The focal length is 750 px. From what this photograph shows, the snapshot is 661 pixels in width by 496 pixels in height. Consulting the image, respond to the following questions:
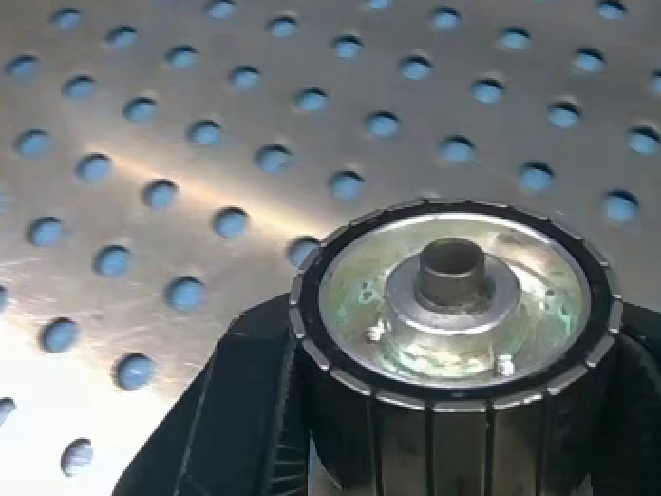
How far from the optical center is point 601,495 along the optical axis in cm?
8.6

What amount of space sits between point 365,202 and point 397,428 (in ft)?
0.23

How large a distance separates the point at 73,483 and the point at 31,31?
109 millimetres

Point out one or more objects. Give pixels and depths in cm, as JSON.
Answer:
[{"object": "metal rollers", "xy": [447, 301], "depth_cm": 8.3}]

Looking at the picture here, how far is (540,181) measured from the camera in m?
0.14

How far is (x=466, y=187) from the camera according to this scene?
0.14 meters

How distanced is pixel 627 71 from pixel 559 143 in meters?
0.02

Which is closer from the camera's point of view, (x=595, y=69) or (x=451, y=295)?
(x=451, y=295)

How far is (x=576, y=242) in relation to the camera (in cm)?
9.2

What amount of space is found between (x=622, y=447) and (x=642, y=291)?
2.26 inches

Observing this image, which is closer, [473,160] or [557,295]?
[557,295]

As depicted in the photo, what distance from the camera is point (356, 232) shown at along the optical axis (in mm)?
98

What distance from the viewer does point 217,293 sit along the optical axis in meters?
0.14

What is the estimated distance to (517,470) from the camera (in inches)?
3.18

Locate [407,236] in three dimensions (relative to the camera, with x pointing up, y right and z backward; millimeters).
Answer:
(2, 10, -98)

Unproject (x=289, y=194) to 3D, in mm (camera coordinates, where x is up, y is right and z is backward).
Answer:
(10, -8, -147)

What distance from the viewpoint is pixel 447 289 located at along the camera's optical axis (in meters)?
0.08
